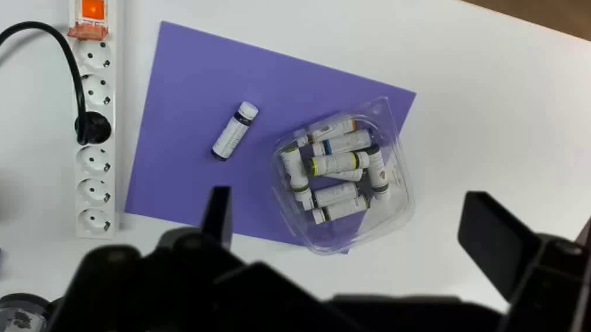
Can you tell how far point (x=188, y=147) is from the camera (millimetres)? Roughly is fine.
543

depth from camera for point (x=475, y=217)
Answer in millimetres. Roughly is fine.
154

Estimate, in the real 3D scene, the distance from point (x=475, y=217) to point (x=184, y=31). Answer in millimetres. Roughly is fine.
413

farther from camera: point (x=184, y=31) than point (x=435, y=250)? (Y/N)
N

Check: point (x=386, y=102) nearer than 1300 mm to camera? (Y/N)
Y

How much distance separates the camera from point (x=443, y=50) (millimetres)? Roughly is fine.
541

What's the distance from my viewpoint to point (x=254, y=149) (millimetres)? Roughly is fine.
559

